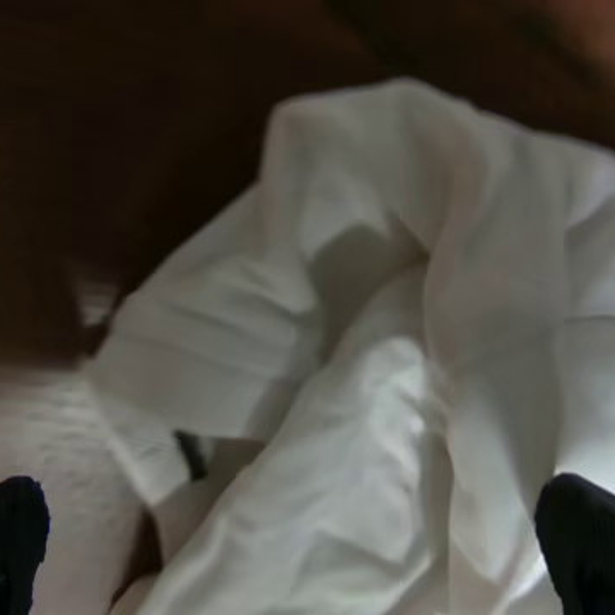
Question: L/R offset to the garment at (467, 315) from the tips (centimetres)? Tell me briefly.
Answer: About 3.0 cm right, I think.

Question: In image space from the wrist cam, does the gripper go up or down toward the garment? Answer in a sentence.
Answer: Shift up.

Question: Estimate the distance between the camera and the garment. (in centimetres) Tell me briefly.
Answer: Looks like 9.5 cm.

